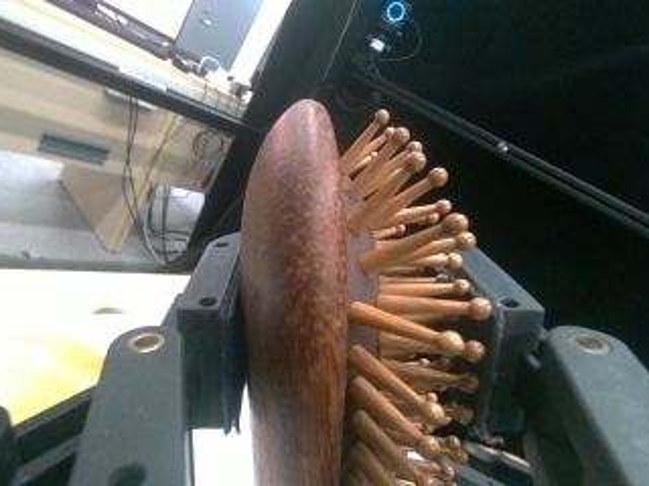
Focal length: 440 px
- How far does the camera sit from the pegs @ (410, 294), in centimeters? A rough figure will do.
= 10
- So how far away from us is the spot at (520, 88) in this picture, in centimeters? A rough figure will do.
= 119
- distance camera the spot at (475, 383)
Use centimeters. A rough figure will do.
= 9
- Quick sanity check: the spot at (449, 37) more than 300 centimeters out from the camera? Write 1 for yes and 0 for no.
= 0
